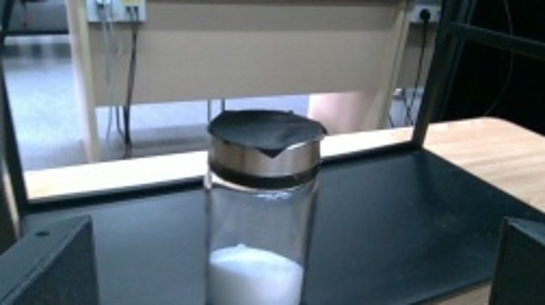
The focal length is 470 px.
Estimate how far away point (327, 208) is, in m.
0.373
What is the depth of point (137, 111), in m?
2.439
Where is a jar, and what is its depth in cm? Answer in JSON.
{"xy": [264, 141], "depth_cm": 20.9}
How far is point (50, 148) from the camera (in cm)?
196.3
